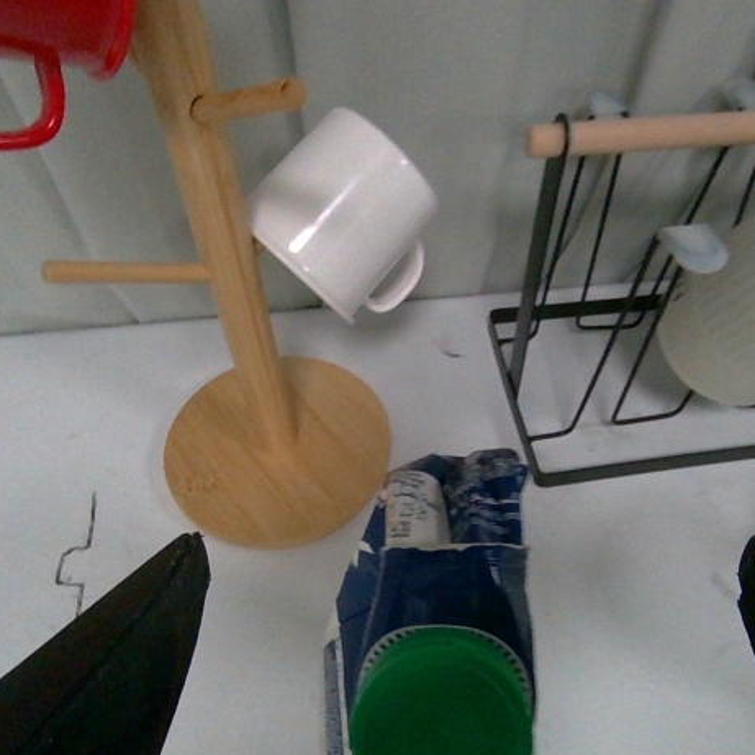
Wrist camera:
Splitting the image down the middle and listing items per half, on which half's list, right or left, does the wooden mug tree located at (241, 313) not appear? Right
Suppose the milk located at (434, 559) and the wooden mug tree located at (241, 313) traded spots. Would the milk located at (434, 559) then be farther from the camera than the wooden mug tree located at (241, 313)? Yes
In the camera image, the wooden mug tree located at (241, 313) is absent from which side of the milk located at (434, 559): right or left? Right
